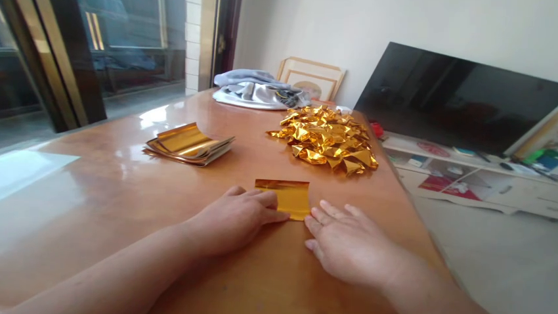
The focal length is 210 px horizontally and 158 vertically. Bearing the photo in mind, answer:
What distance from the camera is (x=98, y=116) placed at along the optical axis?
78.5 centimetres

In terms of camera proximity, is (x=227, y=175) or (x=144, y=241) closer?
(x=144, y=241)

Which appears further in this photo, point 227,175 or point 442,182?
point 442,182

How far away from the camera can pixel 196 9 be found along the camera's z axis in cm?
111.0

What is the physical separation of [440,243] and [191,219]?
2421 mm

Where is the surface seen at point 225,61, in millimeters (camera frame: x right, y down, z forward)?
(-342, -833, 1304)

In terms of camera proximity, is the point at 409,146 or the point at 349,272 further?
the point at 409,146

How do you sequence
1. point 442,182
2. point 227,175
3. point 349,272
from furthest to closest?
point 442,182 → point 227,175 → point 349,272

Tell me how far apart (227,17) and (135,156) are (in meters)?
1.237

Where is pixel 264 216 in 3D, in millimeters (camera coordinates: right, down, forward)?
(-18, 108, 320)

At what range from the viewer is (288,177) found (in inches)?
19.80

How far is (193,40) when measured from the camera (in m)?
1.285

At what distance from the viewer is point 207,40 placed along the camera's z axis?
122.2cm

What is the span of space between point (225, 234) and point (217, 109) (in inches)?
55.79

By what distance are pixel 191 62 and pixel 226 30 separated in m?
0.401

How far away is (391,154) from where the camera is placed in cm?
147.0

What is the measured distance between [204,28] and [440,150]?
194.8cm

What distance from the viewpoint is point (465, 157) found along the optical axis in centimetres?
145.5

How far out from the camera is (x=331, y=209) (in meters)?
0.368

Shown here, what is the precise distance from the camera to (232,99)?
0.891 m

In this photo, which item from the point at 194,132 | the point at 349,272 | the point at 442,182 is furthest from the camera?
the point at 442,182

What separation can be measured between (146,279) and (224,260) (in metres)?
0.105

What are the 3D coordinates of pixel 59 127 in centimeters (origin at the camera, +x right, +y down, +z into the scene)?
(-74.2, -14.7, 80.5)
